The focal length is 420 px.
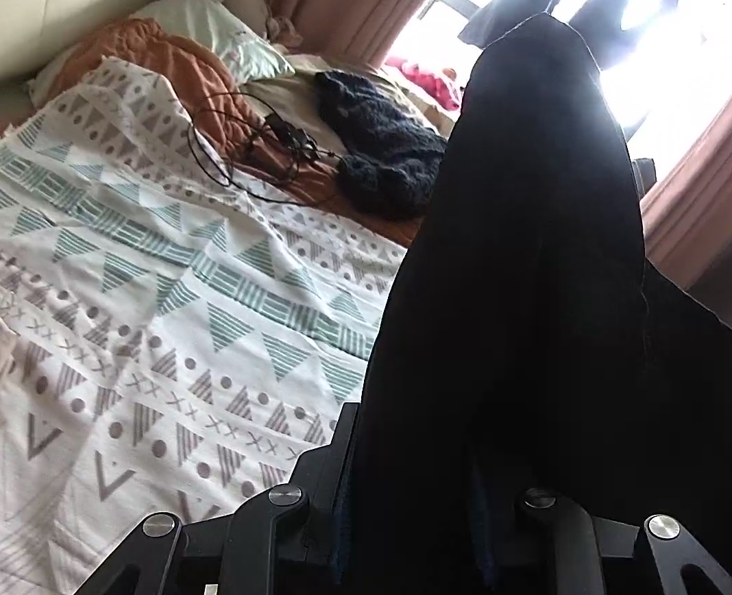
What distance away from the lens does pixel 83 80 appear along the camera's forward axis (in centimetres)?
57.3

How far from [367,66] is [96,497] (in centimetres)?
150.8

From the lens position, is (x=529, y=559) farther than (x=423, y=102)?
No

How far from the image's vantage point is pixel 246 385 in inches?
17.84

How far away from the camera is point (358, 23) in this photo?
1299 mm

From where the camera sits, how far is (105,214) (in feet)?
1.676

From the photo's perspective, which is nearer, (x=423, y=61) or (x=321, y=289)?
(x=321, y=289)

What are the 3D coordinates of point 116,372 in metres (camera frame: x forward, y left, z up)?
(0.362, 0.250, -0.072)

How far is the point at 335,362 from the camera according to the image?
0.558 m

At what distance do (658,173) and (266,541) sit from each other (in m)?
2.143

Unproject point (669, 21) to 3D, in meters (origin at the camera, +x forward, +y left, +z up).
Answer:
(1.366, -1.484, 1.433)

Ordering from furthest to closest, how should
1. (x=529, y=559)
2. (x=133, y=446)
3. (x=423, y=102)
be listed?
1. (x=423, y=102)
2. (x=133, y=446)
3. (x=529, y=559)

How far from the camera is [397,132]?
106.5 cm

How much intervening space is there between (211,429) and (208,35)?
85.7 cm

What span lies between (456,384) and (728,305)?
225.3 centimetres

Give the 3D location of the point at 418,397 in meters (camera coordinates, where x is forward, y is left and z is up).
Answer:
(0.089, -0.011, -0.022)

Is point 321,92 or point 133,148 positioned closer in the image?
point 133,148

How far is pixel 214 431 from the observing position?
0.385 metres

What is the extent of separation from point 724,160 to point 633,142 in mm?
1054

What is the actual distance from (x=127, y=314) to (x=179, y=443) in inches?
6.61

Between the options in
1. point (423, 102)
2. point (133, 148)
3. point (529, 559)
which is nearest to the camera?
point (529, 559)

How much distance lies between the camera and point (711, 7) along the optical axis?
132.5cm

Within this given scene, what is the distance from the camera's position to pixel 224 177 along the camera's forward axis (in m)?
0.720
